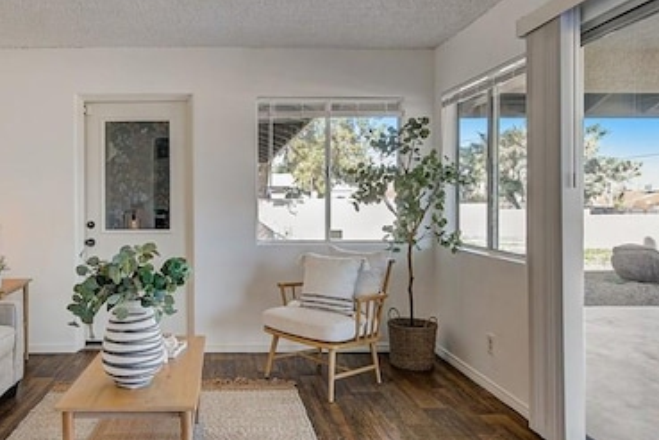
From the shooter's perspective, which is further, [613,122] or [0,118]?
[0,118]

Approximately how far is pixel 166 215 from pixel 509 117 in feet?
9.01

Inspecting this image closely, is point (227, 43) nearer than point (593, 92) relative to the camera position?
No

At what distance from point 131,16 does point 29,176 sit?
5.36 feet

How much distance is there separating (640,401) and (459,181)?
1.85 m

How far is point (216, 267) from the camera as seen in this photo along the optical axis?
14.1ft

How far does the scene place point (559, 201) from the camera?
2835mm

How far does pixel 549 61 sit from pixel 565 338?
4.55 ft

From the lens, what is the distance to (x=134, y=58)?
4159 mm

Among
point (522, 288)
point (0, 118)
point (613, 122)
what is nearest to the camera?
point (613, 122)

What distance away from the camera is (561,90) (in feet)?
9.22

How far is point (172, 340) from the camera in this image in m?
2.56

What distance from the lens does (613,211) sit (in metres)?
2.78

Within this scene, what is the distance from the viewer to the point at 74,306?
2037mm

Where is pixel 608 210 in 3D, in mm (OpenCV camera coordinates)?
(1311, -47, 2804)

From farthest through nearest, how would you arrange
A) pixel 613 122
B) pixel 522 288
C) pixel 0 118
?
pixel 0 118, pixel 522 288, pixel 613 122

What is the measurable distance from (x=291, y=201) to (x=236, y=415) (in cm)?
198

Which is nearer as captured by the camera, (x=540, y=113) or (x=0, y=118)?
(x=540, y=113)

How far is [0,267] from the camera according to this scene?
341 centimetres

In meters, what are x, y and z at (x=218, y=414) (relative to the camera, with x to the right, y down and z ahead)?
(-0.66, 1.14, 3.02)

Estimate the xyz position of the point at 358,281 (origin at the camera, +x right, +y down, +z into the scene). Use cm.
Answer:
(18, 44, 388)

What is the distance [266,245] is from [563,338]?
91.5 inches

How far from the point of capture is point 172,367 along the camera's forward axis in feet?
7.74
